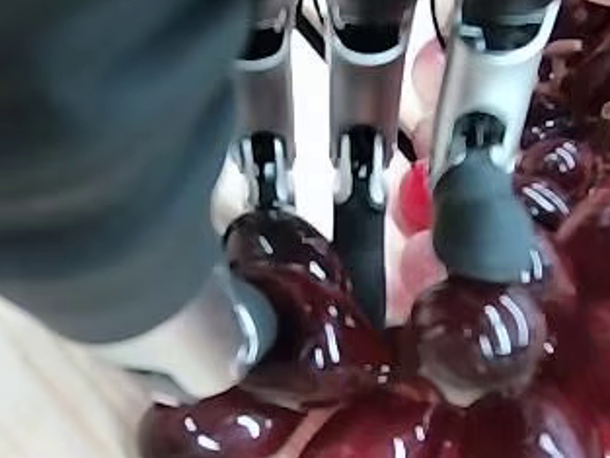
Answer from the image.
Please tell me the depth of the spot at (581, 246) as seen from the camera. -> Roughly 12.6 centimeters.
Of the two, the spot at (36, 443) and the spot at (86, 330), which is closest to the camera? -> I'd say the spot at (86, 330).
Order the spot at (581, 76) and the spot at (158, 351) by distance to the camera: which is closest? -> The spot at (158, 351) sits closer.
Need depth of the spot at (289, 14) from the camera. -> 12.3 centimeters.
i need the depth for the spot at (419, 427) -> About 11.6 centimeters from the camera.
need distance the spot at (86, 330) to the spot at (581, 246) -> Roughly 9.7 centimeters.
